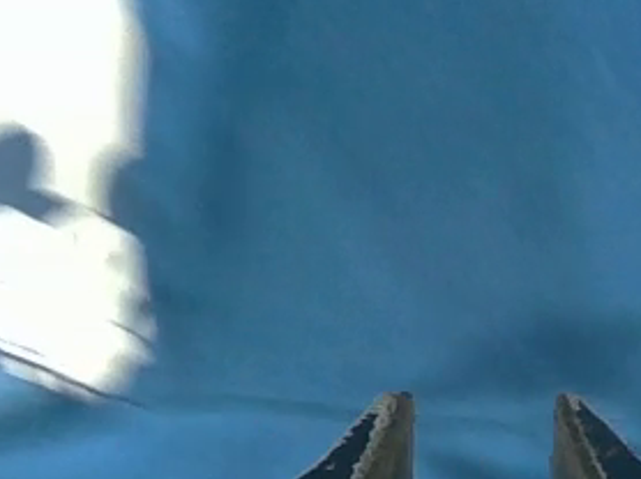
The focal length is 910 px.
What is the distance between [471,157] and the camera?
8.50 inches

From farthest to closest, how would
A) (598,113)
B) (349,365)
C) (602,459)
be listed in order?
1. (349,365)
2. (598,113)
3. (602,459)

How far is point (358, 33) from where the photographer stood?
0.698 feet

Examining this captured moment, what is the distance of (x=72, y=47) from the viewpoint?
8.83 inches

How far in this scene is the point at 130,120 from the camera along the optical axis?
226 millimetres

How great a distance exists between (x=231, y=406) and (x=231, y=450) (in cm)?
1.2

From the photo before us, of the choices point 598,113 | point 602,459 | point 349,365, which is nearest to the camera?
point 602,459

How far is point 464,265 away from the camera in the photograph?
222mm

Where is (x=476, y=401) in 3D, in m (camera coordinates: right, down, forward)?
(0.040, 0.042, 0.227)

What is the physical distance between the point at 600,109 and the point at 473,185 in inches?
1.39

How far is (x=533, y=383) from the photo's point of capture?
0.736 ft

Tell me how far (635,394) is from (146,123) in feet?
0.451

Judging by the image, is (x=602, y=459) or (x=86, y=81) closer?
(x=602, y=459)

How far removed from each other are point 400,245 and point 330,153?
28mm

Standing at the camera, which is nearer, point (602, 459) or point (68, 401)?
point (602, 459)

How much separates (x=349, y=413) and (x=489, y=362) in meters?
0.038

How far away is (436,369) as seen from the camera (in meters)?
0.227

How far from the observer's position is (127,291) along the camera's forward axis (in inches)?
9.18

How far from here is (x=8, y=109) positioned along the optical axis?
22.9 centimetres

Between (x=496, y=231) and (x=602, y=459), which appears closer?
(x=602, y=459)

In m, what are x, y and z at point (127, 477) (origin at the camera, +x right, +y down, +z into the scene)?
(-0.049, 0.062, 0.242)

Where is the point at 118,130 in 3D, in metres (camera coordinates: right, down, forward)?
(-0.046, -0.025, 0.226)

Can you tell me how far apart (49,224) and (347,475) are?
147mm
